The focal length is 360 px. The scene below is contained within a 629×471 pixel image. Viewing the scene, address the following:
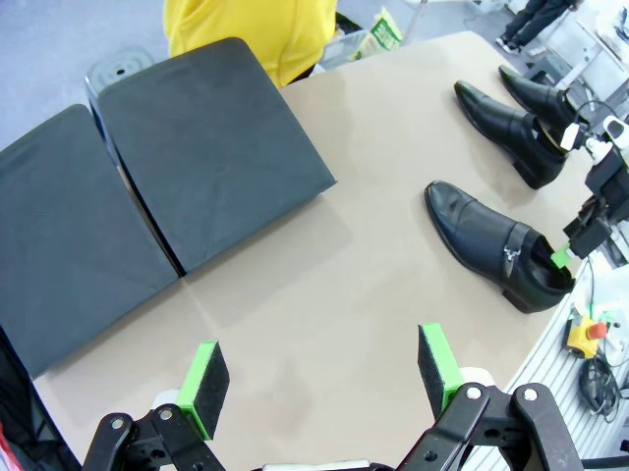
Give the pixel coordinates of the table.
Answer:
[324, 285]

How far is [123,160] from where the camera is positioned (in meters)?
0.352

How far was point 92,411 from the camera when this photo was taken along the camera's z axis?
12.99 inches

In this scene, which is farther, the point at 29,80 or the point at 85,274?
the point at 29,80

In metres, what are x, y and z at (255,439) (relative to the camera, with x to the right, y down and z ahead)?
(-0.072, 0.229, 0.367)

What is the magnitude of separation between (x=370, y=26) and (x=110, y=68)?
1723 mm

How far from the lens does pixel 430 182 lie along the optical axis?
55.7 cm

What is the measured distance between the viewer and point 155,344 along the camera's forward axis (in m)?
0.381

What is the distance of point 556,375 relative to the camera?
2.075ft

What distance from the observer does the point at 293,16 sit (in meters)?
0.539

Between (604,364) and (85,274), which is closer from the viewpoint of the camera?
(85,274)

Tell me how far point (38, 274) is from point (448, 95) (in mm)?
746

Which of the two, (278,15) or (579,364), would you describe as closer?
(278,15)

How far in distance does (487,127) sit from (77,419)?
80.6 cm

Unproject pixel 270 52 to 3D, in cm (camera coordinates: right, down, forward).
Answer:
(-8.6, -34.8, 59.3)

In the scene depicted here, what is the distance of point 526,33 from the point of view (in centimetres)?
239.6

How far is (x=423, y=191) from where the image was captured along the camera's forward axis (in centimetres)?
54.6

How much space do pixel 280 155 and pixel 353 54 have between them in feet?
6.043
